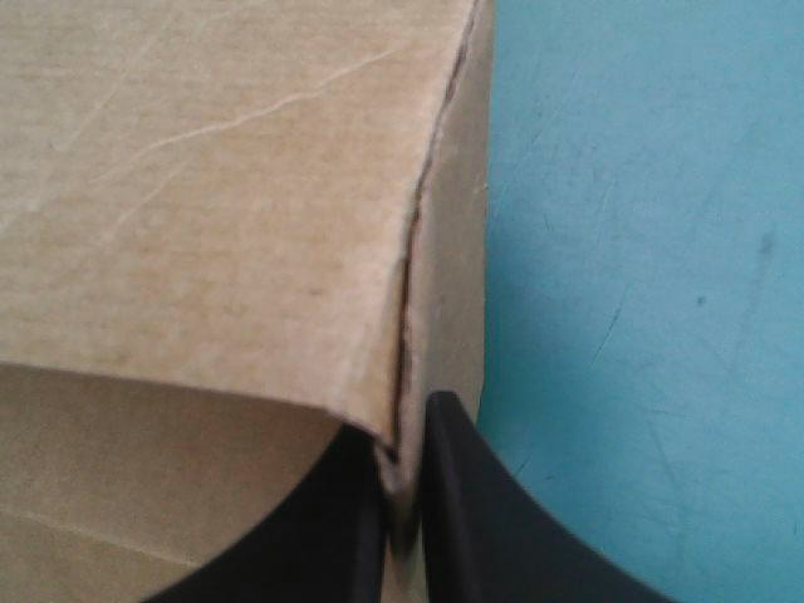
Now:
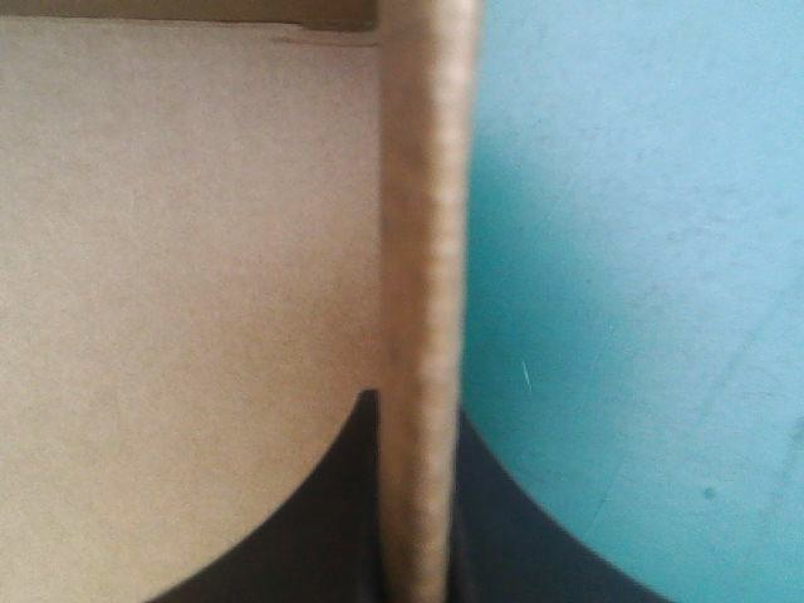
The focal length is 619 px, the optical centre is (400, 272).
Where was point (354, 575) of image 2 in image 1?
on the gripper
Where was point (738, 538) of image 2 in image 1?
[726, 336]
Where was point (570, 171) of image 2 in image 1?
[578, 65]
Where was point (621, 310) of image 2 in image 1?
[621, 166]
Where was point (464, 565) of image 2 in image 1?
on the gripper
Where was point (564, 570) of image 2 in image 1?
on the gripper
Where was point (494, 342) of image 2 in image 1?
[525, 200]
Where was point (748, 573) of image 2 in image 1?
[737, 365]
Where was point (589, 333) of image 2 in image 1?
[598, 185]
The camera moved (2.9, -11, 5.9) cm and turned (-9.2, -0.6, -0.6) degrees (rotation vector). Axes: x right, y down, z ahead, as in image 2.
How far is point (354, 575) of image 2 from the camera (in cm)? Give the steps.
Same point in image 1: it moves with the camera, so can't triangulate
Depth ≈ 6.3 cm
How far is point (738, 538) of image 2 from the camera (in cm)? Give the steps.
Same point in image 1: (726, 336)
Lens distortion: small
With the camera's turn undone = (726, 336) rotated by (9.2, 0.6, 0.6) degrees = (733, 240)
Parallax in y = 240 - 538 = -298 px
Pixels from centre = 240 - 272 = -32 px
Depth = (focal length * move down - pixels from centre * move ahead) / parallax = (619 * (-11) - (-32) * 5.9) / (-298) = (-6809 - (-188.8)) / (-298) = -6620.2 / (-298) = 22.2 cm
